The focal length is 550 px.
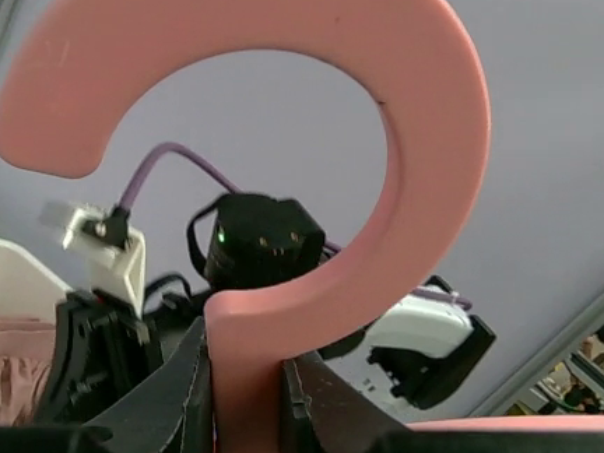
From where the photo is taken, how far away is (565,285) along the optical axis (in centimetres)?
81.9

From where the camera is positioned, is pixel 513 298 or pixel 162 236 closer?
pixel 513 298

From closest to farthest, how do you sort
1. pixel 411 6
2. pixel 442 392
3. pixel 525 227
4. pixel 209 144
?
pixel 411 6
pixel 442 392
pixel 525 227
pixel 209 144

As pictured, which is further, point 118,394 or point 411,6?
point 118,394

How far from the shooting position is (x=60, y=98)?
80 millimetres

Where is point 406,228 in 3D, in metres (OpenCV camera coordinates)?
(0.019, 0.001, 0.101)

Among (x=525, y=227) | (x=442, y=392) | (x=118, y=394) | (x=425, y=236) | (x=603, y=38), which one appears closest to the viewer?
(x=425, y=236)

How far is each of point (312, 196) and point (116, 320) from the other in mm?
589

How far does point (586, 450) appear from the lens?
1.37 inches

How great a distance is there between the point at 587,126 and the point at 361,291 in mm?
775

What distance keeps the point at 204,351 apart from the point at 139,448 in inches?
1.96

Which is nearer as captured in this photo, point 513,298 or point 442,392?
point 442,392

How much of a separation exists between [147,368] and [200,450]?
233 millimetres

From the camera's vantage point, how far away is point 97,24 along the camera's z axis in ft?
0.247

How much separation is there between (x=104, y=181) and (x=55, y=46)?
0.922 m

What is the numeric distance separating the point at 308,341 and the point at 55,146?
60mm

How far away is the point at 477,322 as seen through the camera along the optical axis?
56.5 centimetres

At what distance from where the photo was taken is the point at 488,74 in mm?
782

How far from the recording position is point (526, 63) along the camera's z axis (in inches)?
30.31

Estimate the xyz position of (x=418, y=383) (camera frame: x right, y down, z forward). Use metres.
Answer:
(0.125, 0.169, 0.586)

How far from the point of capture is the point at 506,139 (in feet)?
2.605

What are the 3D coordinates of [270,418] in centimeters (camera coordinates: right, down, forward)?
(-0.7, 4.3, 11.8)

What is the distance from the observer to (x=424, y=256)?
0.104 metres
